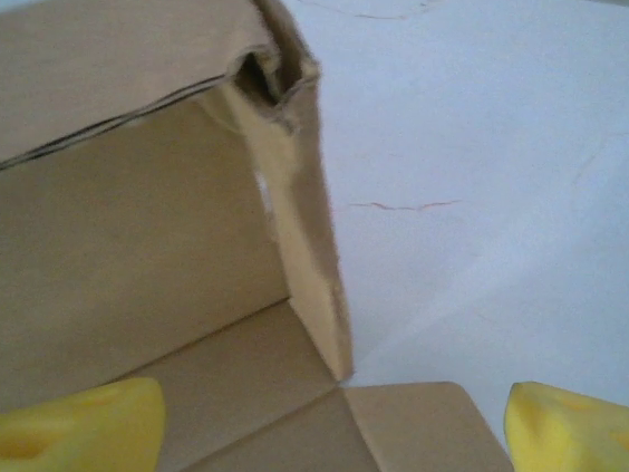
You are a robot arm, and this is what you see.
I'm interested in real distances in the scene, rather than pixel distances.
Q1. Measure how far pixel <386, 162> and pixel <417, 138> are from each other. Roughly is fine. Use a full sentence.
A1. A straight line from pixel <386, 162> to pixel <417, 138> would be 0.03 m long.

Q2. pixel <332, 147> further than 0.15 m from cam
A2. yes

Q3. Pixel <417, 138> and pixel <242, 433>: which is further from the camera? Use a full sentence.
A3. Looking at pixel <417, 138> and pixel <242, 433>, the one further back is pixel <417, 138>.

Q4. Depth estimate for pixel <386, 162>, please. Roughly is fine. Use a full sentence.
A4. Pixel <386, 162> has a depth from the camera of 0.26 m.

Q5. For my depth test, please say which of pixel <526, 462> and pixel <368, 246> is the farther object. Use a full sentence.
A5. Of pixel <526, 462> and pixel <368, 246>, the one with the larger depth is pixel <368, 246>.

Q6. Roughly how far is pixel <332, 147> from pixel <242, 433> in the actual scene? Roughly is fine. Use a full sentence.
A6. The vector from pixel <332, 147> to pixel <242, 433> has a length of 0.17 m.

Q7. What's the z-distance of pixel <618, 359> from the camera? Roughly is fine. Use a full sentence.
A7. Pixel <618, 359> has a depth from the camera of 0.20 m.

